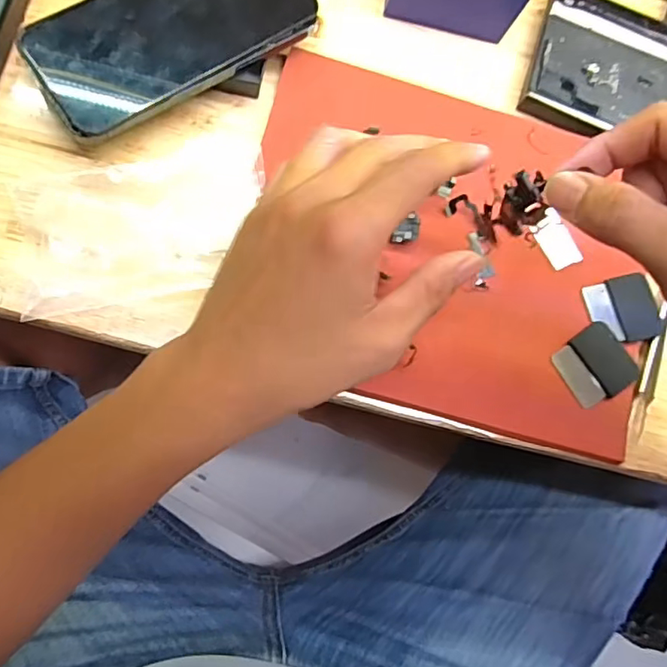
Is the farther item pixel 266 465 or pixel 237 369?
pixel 266 465

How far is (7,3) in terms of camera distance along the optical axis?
291 mm

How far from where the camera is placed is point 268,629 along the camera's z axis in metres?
0.418

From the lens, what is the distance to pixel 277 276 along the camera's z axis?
200 mm

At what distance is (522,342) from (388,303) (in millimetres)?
142

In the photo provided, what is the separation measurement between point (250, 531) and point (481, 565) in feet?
1.965

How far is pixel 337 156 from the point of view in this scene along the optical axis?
8.88 inches

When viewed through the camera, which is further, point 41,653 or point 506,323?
point 41,653

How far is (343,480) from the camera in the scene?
0.989 m

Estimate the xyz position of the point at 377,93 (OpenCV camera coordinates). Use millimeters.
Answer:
(26, -149, 339)

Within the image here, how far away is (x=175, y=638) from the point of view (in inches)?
15.77

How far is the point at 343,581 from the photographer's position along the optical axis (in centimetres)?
46.4

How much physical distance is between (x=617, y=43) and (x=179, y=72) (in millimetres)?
298

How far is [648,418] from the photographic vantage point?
34.0 cm

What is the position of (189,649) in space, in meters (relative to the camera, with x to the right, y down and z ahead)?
(-0.106, 0.229, 0.396)

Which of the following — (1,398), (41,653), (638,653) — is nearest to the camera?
(41,653)

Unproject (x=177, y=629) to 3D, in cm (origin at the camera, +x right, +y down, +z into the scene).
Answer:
(-11.8, 22.2, 40.8)

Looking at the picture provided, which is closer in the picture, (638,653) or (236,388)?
(236,388)

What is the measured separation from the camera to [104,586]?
40.0cm

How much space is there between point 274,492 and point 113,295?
0.764 metres

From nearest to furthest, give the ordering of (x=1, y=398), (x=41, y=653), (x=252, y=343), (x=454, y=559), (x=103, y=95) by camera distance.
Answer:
1. (x=252, y=343)
2. (x=103, y=95)
3. (x=41, y=653)
4. (x=1, y=398)
5. (x=454, y=559)

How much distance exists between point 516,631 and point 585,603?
0.061 m

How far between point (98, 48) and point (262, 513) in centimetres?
84.5
